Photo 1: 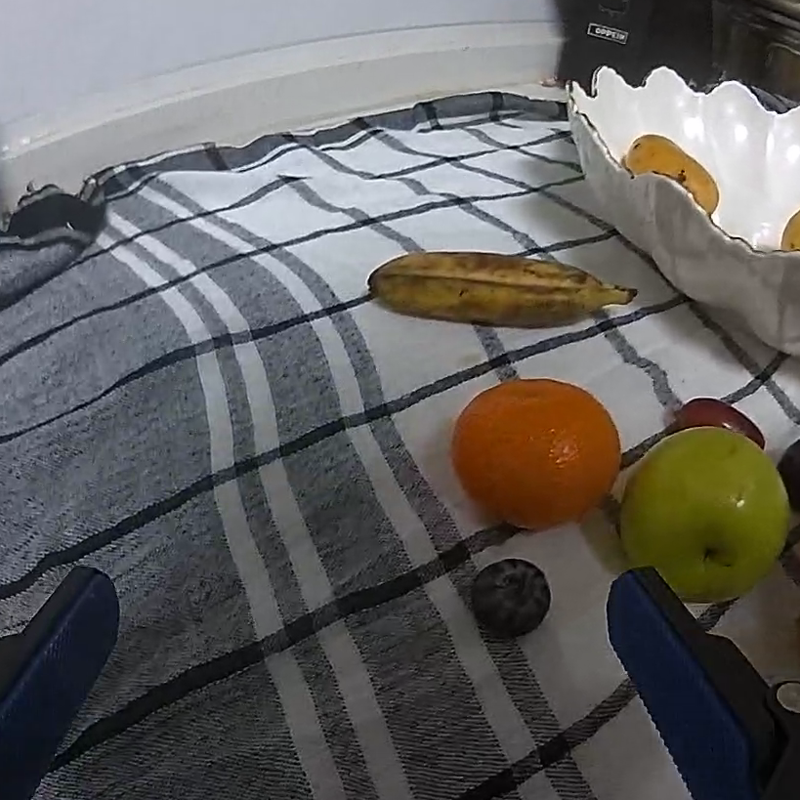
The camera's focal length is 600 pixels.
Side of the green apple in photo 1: right.
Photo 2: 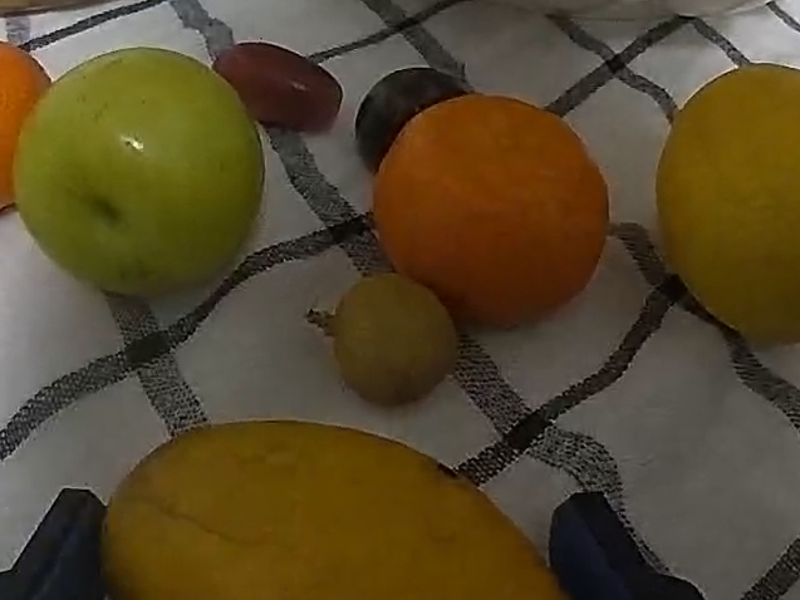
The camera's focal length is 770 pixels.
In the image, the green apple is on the left.
